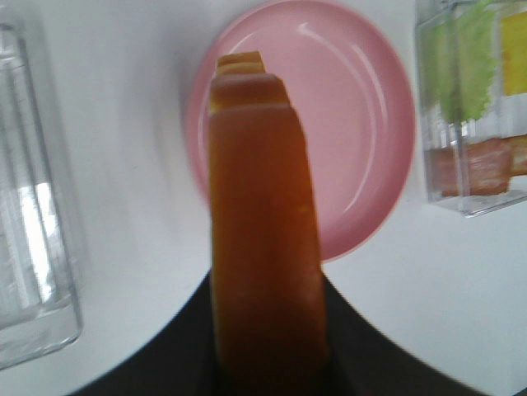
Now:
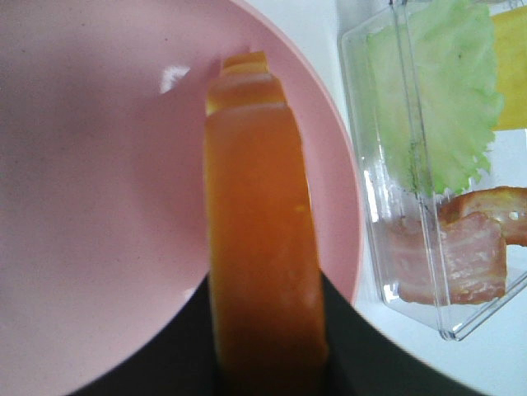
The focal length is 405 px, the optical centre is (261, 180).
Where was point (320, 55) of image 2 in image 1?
[402, 41]
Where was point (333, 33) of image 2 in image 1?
[412, 27]
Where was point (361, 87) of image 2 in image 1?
[426, 61]
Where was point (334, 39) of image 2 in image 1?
[412, 31]
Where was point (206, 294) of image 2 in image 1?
on the gripper
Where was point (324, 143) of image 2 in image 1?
[398, 92]
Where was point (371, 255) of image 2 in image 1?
[425, 168]
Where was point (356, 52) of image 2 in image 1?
[425, 39]
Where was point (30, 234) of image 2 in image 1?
hidden
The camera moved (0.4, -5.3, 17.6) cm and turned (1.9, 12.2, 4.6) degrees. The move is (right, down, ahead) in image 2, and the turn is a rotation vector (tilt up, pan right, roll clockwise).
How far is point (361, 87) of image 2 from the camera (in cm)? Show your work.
Match in image 1: (426, 61)
Lens distortion: small
Without the rotation = (426, 61) rotated by (-1.9, -12.2, -4.6) degrees = (323, 73)
Parallax in x = 323 − 361 = -38 px
Pixels from centre = 323 − 261 = 62 px
Depth = (focal length × move right − pixels from centre × move ahead) / parallax = (405 × 0.4 − 62 × 17.6) / (-38) = (162 − 1091.2) / (-38) = -929.2 / (-38) = 24.5 cm
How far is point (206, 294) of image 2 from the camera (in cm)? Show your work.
Match in image 1: it moves with the camera, so can't triangulate
Estimated depth ≈ 9.4 cm
